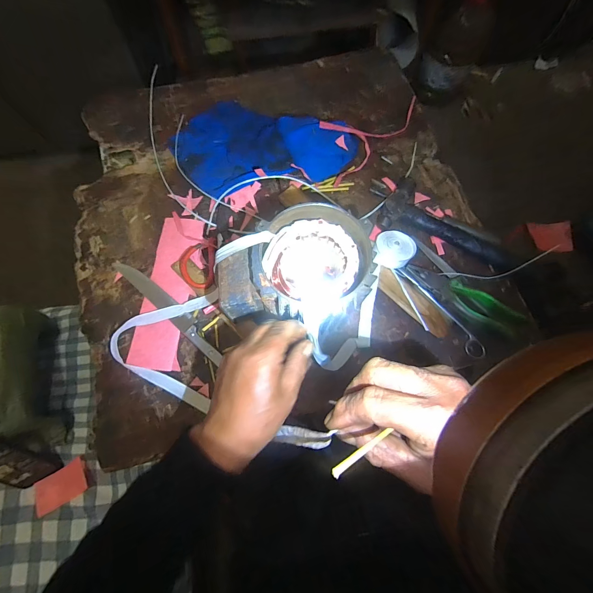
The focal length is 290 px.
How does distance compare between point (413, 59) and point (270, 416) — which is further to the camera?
point (413, 59)

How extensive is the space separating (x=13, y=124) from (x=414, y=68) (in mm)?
1697

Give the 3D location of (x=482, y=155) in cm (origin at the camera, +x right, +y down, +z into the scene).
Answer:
(95.3, -72.4, 150.1)

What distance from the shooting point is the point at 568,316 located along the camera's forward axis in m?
1.16

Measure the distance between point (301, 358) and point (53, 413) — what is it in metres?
0.61

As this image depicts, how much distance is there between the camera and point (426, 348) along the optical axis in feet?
1.57

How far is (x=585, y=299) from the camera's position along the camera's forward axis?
1.08 metres

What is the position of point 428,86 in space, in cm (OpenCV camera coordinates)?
(63.5, -100.8, 140.6)

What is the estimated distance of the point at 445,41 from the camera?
1298 mm

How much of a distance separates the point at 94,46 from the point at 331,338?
5.212 ft

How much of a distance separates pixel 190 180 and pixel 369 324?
0.42m

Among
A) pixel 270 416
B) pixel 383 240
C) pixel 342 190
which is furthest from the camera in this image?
pixel 342 190

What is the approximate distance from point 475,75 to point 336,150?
4.497 feet

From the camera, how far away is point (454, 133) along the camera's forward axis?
5.153 feet

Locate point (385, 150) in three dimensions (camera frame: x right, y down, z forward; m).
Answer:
(0.183, -0.303, 0.607)

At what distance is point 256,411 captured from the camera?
0.26m

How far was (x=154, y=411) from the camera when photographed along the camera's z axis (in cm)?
44.6

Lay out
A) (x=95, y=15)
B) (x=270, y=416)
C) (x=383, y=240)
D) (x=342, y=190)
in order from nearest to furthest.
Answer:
(x=270, y=416) → (x=383, y=240) → (x=342, y=190) → (x=95, y=15)

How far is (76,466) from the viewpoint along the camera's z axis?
58.1 cm

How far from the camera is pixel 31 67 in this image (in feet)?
3.62

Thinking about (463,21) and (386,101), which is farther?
(463,21)

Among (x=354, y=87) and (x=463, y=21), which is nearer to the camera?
(x=354, y=87)

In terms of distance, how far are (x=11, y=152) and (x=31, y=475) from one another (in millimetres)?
1377
